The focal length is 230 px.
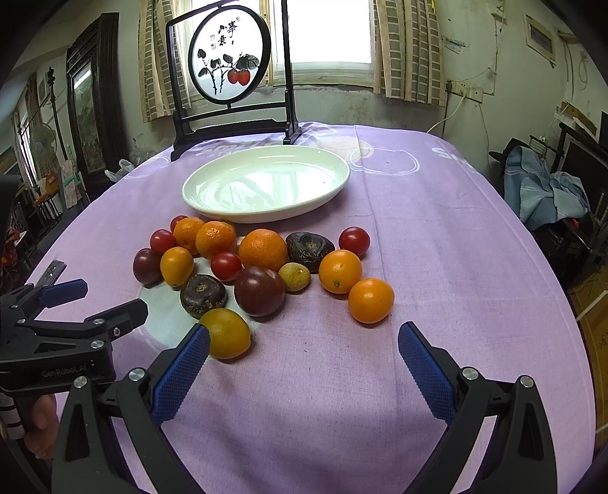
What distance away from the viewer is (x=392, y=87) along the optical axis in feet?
2.32

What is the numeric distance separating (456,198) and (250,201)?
32.5cm

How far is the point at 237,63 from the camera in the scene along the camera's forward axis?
1.349 feet

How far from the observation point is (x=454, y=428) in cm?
4.1

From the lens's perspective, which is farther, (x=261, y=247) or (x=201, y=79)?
(x=201, y=79)

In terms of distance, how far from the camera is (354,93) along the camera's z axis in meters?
0.93

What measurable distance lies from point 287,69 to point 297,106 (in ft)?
2.25

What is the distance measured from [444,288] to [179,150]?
726 millimetres

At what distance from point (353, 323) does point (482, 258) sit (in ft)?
0.60

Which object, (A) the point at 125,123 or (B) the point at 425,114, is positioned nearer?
(B) the point at 425,114

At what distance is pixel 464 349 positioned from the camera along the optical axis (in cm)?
15.0

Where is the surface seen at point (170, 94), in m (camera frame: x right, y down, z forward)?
(-0.753, -0.917, 0.904)

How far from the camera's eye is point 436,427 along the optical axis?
110mm

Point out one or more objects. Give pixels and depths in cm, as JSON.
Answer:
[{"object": "orange kumquat", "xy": [371, 300], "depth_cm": 16.9}, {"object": "yellow-orange fruit", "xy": [227, 333], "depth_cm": 15.1}, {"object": "black stand", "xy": [228, 76], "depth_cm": 44.7}]

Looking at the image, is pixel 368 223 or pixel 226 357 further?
pixel 368 223

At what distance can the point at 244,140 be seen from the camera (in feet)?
1.92

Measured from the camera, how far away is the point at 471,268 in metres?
0.21

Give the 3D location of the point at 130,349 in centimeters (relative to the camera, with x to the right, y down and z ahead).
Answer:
(-16.4, 8.5, 16.3)
